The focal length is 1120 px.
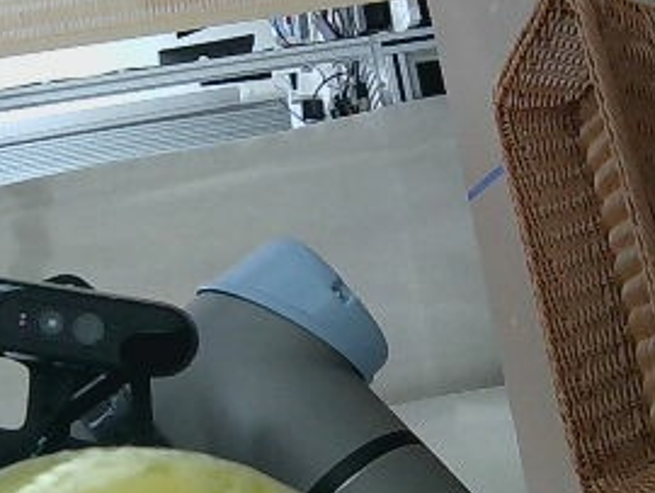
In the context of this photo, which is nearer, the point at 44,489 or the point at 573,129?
the point at 44,489

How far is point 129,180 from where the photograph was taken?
5.949 ft

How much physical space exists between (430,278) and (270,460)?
1391 mm

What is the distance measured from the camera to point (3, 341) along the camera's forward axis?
0.328 m

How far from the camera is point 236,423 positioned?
417 millimetres

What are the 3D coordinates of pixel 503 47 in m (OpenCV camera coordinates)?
(0.166, -0.188, 1.062)

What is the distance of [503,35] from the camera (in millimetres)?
1055

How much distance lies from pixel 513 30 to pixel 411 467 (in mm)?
685

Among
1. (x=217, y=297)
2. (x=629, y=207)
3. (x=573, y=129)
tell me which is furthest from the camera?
(x=573, y=129)

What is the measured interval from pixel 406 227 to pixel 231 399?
1.399 meters

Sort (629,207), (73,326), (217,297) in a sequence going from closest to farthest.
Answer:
1. (73,326)
2. (217,297)
3. (629,207)

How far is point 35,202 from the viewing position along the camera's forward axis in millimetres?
1801

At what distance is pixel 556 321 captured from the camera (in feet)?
2.791

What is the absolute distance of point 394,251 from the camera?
179.9 cm

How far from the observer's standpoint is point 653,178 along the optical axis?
2.133 ft

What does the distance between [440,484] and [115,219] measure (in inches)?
56.06

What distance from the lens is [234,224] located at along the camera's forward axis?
1.797 metres

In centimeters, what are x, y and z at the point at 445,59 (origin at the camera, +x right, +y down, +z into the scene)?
(13.5, -21.4, 128.9)

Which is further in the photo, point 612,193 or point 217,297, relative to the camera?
point 612,193

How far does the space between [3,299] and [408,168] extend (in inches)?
60.09

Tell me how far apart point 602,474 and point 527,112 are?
0.288 m

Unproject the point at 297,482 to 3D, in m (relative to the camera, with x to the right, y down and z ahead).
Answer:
(-0.011, 0.086, 0.407)
